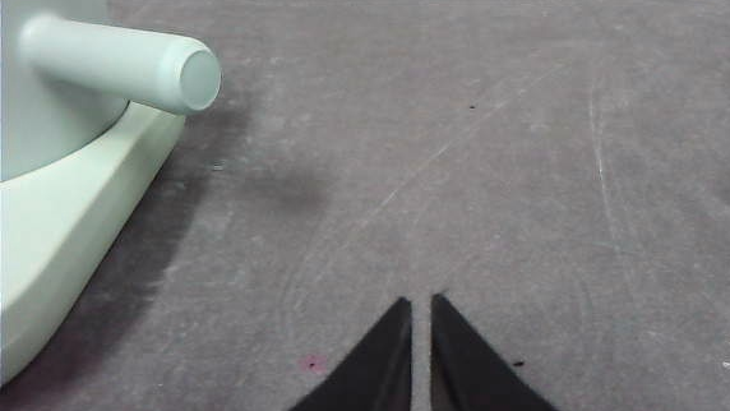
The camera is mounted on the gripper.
1. The handle: how wide? (in centimeters) Leave out the unit.
2.8
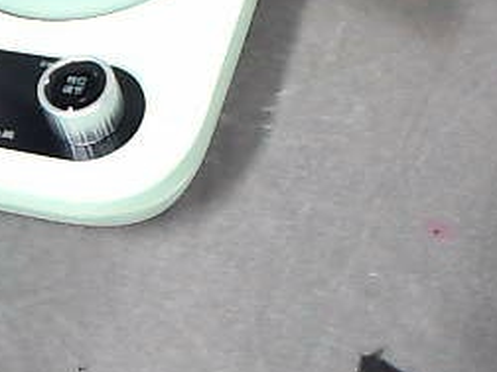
2. The knob @ (x=79, y=91): how wide? (in centimeters) Leave out the unit.
3.5
